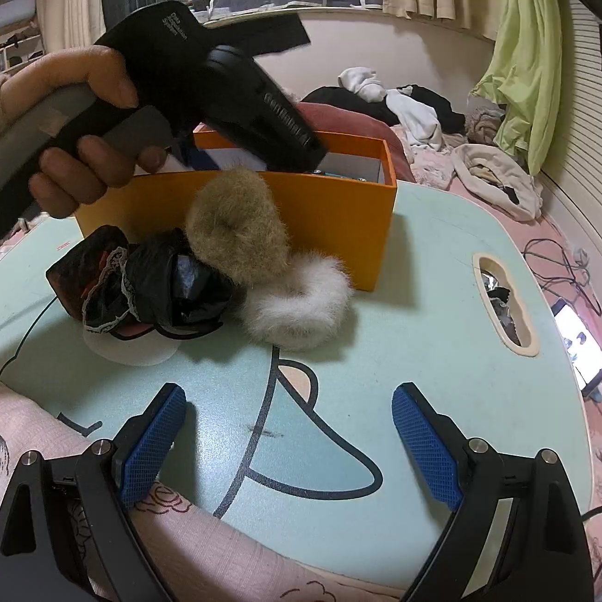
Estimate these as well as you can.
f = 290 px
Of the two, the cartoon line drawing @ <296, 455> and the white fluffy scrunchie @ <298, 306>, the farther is the white fluffy scrunchie.
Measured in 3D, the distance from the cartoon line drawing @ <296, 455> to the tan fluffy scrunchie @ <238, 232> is 4 inches.
